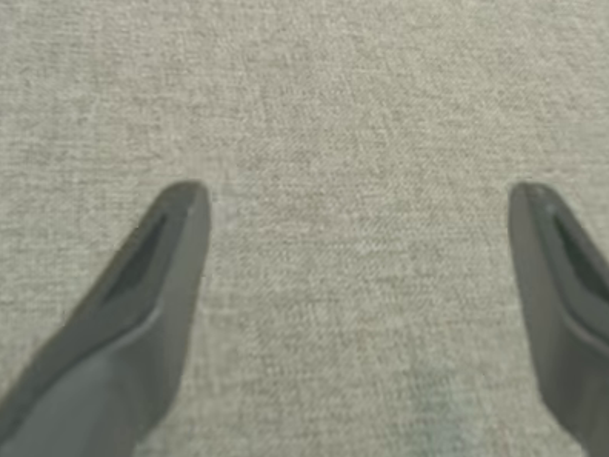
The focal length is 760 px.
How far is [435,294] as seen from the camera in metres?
0.142

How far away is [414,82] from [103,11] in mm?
75

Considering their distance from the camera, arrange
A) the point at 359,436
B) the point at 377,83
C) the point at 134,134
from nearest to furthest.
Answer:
the point at 359,436 < the point at 134,134 < the point at 377,83

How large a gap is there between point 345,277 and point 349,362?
0.017 metres

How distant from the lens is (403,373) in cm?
13.1

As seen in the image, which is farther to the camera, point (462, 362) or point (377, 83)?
point (377, 83)

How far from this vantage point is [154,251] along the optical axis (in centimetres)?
9.1

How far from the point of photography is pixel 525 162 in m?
0.170

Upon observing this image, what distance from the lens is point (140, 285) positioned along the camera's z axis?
0.283ft

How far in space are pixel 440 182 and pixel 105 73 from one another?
7.5cm

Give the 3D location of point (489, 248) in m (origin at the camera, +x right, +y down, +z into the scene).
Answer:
(0.038, 0.004, 0.152)

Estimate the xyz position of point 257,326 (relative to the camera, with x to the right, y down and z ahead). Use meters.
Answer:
(-0.008, 0.017, 0.130)

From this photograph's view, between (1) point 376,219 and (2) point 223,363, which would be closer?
(2) point 223,363

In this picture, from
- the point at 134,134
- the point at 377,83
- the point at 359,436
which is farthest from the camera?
the point at 377,83

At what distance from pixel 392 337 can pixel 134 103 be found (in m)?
0.071

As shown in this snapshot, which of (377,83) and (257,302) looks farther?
(377,83)

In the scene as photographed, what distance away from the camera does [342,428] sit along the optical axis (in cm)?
12.3

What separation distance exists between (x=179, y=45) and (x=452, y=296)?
0.082 metres

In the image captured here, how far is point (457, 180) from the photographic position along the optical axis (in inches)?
6.35

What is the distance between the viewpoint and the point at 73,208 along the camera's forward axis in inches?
5.37

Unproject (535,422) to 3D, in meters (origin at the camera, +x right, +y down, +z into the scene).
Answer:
(0.040, 0.033, 0.131)

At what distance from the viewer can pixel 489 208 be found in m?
0.158
